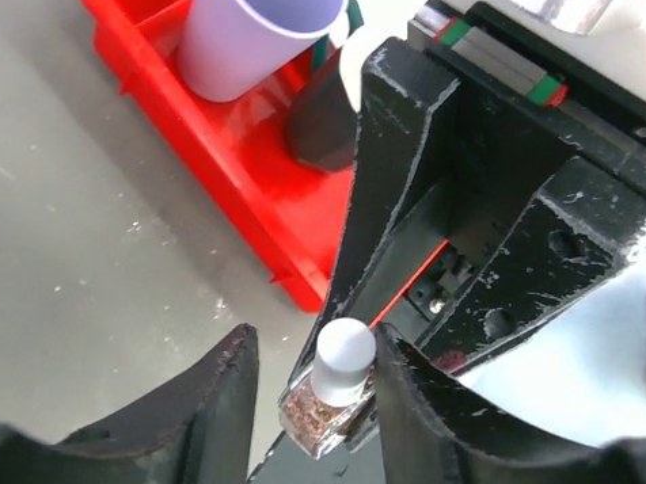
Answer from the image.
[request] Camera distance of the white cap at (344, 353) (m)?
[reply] I'd say 0.14 m.
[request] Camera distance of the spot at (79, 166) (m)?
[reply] I'd say 0.36 m.
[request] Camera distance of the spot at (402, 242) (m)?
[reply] I'd say 0.16 m.
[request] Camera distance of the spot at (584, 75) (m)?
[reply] I'd say 0.11 m.
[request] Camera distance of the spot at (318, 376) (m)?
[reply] I'd say 0.15 m.
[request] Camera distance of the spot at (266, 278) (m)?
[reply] I'd say 0.42 m.
